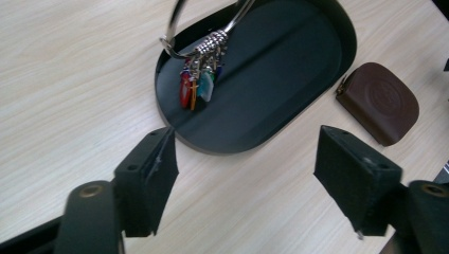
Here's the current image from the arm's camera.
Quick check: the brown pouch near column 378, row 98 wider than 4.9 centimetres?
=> Yep.
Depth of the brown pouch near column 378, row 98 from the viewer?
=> About 306 millimetres.
